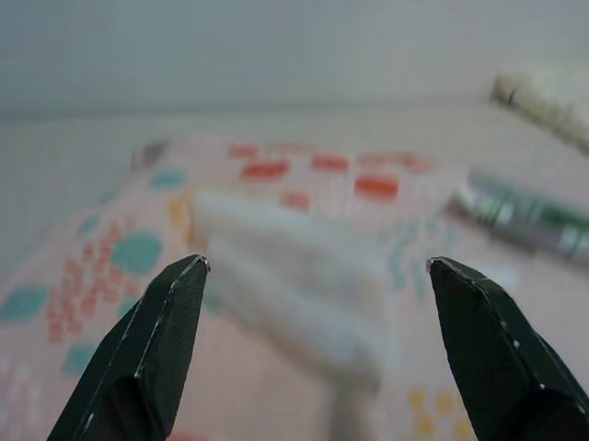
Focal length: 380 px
The scene depth at the spot at (x=312, y=359) is 171 millimetres.
The camera's distance to the spot at (x=460, y=288) comes out to 92 millimetres.
Depth-wise, of the spot at (x=187, y=76) and the spot at (x=393, y=310), the nearer is the spot at (x=393, y=310).
Measured from the camera, the spot at (x=351, y=310) is 183 millimetres away.
Depth-wise, of the spot at (x=171, y=310) and the spot at (x=127, y=294), the nearer is the spot at (x=171, y=310).
A string stretched from the spot at (x=393, y=310) to the spot at (x=351, y=310) would measure 20 millimetres.
